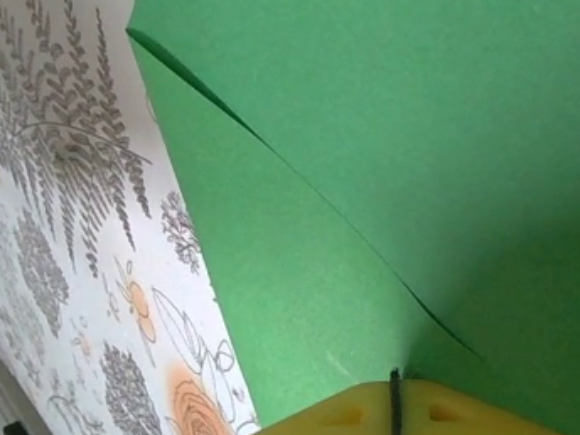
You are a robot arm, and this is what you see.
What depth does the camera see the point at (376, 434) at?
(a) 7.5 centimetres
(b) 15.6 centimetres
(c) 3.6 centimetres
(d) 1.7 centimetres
a
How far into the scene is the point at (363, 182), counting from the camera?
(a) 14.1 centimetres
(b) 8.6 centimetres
b
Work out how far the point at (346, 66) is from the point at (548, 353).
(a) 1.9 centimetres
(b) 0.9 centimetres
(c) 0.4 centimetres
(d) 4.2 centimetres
d
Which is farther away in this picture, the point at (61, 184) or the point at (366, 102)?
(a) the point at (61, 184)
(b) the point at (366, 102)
a
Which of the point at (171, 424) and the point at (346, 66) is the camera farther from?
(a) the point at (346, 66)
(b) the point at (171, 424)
b
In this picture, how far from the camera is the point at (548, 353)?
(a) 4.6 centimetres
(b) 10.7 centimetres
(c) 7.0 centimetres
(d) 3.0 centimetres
c
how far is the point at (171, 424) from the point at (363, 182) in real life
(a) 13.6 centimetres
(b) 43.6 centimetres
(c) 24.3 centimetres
a
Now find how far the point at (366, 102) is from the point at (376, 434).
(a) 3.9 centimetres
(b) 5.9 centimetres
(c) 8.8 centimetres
a
